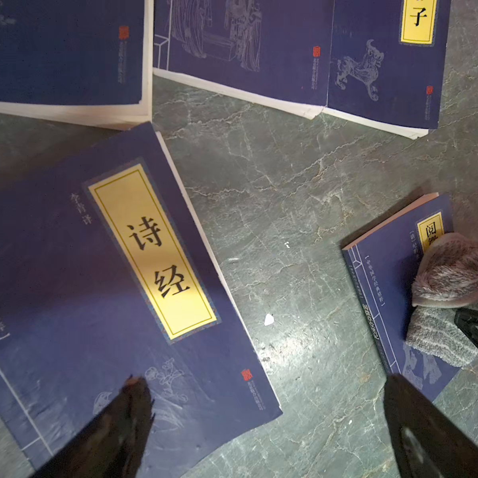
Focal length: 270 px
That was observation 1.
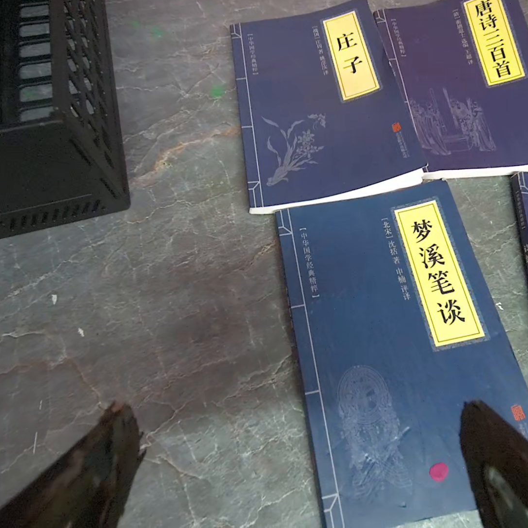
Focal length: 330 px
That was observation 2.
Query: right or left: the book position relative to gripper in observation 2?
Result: right
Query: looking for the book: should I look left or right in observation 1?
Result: left
